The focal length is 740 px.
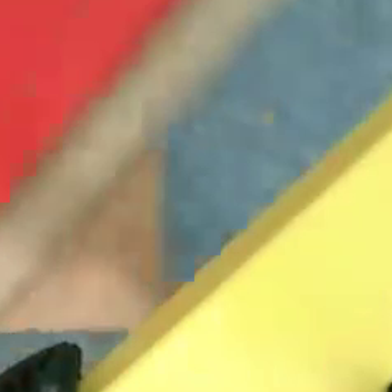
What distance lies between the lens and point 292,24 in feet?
0.44

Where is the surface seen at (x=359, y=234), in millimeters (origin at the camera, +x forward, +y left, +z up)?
(102, -22, -5)

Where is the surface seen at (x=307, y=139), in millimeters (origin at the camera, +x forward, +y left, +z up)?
(140, -21, 10)

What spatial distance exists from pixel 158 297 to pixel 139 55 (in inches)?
1.84

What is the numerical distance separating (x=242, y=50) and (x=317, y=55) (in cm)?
1.3

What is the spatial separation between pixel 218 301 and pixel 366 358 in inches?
0.96

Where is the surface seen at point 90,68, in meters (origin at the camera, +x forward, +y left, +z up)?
(0.125, 0.018, 0.021)

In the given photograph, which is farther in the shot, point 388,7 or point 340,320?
point 388,7

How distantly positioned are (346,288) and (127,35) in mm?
54

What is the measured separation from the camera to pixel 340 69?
136 millimetres

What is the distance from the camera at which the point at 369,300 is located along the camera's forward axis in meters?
0.10

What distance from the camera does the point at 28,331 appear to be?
0.15 meters

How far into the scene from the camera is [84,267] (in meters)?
0.14

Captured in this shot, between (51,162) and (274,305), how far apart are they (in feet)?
0.16

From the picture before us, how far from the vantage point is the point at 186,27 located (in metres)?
0.12

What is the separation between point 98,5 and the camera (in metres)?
0.12

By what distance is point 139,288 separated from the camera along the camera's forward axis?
0.14 metres

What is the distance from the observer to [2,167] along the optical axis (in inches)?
5.06

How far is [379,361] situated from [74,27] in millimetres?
71
